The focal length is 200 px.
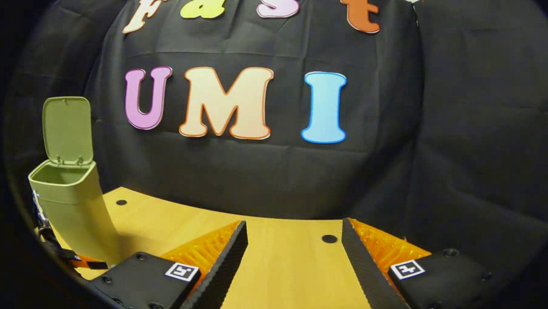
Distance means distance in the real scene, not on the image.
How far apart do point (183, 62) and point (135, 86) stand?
0.857 ft

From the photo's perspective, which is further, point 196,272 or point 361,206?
point 361,206

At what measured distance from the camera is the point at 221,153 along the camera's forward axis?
724 millimetres

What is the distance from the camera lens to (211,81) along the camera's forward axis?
0.693 m

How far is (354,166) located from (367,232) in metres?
0.650

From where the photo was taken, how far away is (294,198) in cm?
74.4

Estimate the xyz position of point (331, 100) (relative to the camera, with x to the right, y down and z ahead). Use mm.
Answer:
(210, -224, 691)

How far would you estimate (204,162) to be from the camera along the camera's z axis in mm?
733

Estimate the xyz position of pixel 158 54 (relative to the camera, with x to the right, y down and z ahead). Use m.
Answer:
(-0.522, -0.487, 0.672)

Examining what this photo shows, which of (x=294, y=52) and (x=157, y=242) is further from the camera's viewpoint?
(x=294, y=52)

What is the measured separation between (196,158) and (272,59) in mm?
515

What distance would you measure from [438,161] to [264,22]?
0.965m

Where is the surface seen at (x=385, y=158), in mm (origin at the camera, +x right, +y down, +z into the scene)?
(448, 18, 722)

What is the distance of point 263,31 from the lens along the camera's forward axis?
0.679m

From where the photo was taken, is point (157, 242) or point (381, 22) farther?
point (381, 22)

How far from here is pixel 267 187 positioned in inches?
29.06

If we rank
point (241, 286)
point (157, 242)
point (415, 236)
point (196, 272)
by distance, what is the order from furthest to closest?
point (415, 236) > point (157, 242) > point (241, 286) > point (196, 272)

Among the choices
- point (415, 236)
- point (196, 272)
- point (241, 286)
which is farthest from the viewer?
point (415, 236)

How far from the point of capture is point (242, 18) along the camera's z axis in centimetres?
67.9

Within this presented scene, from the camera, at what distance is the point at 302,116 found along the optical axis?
2.303 feet

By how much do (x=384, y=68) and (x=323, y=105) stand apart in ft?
1.114

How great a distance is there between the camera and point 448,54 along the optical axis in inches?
19.21

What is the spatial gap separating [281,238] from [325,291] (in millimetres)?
267
